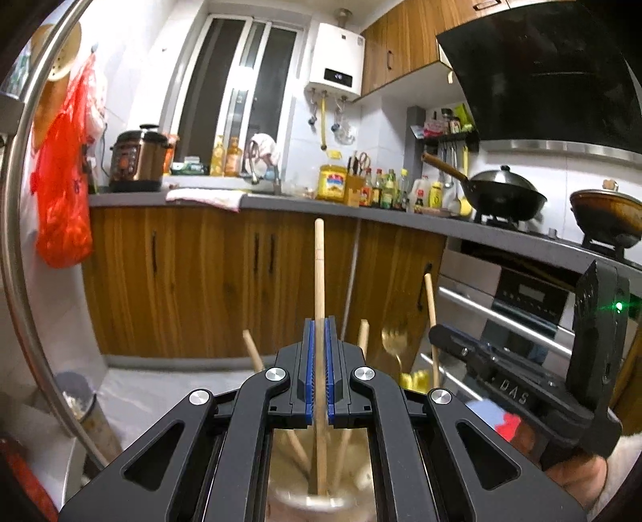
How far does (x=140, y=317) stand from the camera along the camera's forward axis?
0.80 m

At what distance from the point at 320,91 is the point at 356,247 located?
1.07m

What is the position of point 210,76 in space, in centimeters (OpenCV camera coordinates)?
(-74.8, -126.9, 117.8)

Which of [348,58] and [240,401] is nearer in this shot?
[240,401]

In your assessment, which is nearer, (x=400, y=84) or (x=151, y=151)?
(x=151, y=151)

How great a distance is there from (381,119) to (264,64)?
0.94 m

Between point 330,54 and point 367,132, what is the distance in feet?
1.97

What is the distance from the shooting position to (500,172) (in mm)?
642

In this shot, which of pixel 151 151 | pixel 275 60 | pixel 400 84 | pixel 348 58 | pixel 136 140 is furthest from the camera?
pixel 275 60

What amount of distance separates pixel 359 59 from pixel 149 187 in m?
1.50

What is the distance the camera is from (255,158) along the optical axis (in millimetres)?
1142

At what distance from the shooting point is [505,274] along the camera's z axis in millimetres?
464

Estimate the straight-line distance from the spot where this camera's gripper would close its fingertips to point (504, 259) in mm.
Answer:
588

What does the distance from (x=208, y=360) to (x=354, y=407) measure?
3.657ft

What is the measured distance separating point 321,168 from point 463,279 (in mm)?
1087

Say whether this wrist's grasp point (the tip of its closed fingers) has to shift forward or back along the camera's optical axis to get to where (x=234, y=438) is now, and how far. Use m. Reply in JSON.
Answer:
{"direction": "back", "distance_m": 0.079}

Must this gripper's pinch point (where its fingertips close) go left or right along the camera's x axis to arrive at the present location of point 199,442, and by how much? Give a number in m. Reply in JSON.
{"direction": "left", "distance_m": 0.034}

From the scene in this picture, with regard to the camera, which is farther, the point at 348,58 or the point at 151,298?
the point at 348,58

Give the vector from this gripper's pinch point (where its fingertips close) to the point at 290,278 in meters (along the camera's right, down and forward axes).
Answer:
(-0.129, 0.020, 0.891)

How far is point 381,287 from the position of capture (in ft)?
3.02

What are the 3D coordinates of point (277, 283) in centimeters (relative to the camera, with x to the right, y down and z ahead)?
(-18.2, 7.3, 100.4)

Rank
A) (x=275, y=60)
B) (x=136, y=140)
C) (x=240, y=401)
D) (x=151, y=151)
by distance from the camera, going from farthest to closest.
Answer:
(x=275, y=60) > (x=151, y=151) > (x=136, y=140) > (x=240, y=401)

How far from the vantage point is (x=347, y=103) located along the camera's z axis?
1414 millimetres

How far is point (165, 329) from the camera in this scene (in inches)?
33.82

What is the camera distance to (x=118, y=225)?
26.86 inches

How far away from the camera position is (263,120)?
144.1 cm

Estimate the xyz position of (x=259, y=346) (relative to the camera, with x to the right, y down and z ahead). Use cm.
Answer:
(-28.0, 36.4, 105.2)
